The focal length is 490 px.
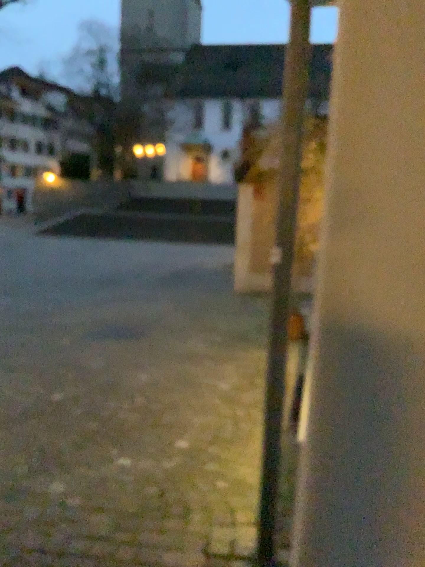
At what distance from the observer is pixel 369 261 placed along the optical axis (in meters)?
0.69

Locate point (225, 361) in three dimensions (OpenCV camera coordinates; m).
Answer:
(0.14, 0.81, 4.72)

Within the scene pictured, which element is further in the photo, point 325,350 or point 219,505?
point 219,505

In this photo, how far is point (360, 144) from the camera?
0.68 m

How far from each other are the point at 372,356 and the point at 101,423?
2949 mm

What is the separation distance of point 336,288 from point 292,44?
2.81ft

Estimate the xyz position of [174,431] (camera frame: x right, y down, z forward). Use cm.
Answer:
(-24, 101, 318)

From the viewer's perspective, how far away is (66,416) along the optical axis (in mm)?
3471

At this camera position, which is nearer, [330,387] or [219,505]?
[330,387]

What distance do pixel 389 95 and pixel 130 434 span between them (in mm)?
2919

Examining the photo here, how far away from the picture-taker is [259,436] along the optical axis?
10.0 ft

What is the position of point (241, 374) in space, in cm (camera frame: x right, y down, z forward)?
(26, 86, 431)

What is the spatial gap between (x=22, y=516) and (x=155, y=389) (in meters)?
1.74

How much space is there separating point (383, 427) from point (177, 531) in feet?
5.67

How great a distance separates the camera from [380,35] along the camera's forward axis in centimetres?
65

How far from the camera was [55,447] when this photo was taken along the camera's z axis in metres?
3.00

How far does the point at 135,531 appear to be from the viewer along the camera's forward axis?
85.4 inches

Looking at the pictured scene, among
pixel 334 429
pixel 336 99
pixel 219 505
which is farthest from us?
pixel 219 505

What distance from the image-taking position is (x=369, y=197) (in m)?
0.68

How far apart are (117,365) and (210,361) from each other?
0.90m

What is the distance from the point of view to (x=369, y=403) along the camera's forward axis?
729 mm

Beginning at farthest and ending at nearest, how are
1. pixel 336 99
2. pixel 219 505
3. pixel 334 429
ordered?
pixel 219 505 > pixel 334 429 > pixel 336 99

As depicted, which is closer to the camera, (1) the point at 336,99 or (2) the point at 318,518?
(1) the point at 336,99
